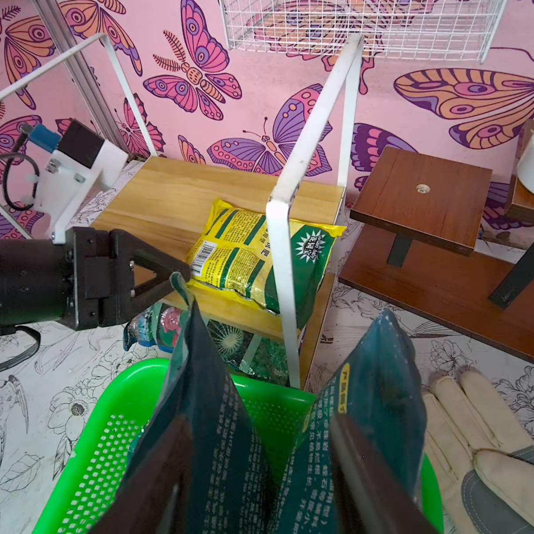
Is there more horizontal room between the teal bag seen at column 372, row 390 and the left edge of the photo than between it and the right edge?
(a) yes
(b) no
a

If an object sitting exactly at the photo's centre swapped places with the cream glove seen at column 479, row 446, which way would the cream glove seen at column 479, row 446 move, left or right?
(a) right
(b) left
b

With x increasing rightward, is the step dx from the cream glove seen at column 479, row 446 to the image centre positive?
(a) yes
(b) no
b

